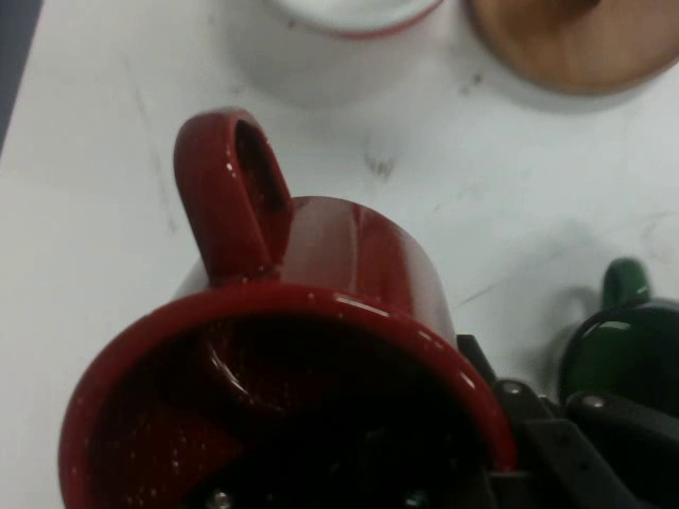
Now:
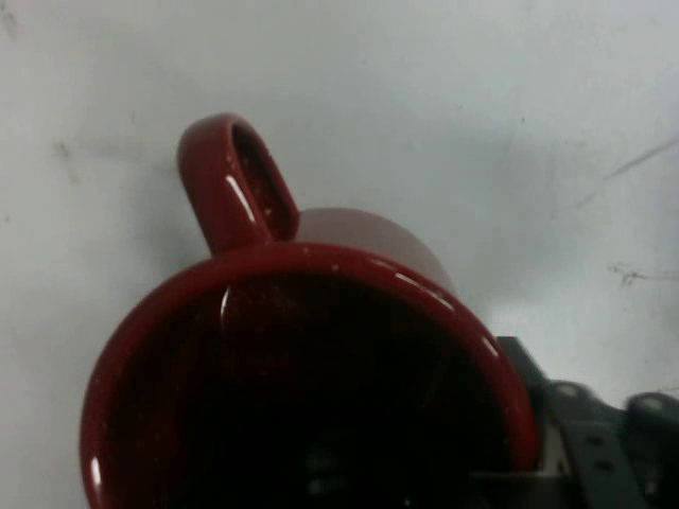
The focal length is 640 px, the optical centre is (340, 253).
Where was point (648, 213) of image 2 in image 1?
[482, 321]
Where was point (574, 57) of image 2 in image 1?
[439, 244]
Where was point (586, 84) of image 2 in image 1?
[445, 256]
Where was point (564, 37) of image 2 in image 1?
[433, 234]
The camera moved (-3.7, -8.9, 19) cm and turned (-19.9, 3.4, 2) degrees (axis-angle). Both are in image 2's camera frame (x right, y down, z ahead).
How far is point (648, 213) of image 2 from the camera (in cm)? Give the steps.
In image 1: (482, 321)
Lens distortion: small
With the camera's turn undone = (482, 321) rotated by (19.9, -3.4, -2) degrees = (444, 91)
Parallax in x = 444 − 648 = -204 px
Pixels from centre = 444 − 340 = 104 px
Depth = (focal length × move right − pixels from centre × move ahead) / parallax = (640 × (-3.7) − 104 × 19) / (-204) = (-2368 − 1976) / (-204) = -4344 / (-204) = 21.3 cm
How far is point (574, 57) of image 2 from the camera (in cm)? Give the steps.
In image 1: (439, 244)
Lens distortion: small
With the camera's turn undone = (439, 244) rotated by (19.9, -3.4, -2) degrees = (401, 9)
Parallax in x = 401 − 574 = -173 px
Pixels from centre = 401 − 340 = 61 px
Depth = (focal length × move right − pixels from centre × move ahead) / parallax = (640 × (-3.7) − 61 × 19) / (-173) = (-2368 − 1159) / (-173) = -3527 / (-173) = 20.4 cm
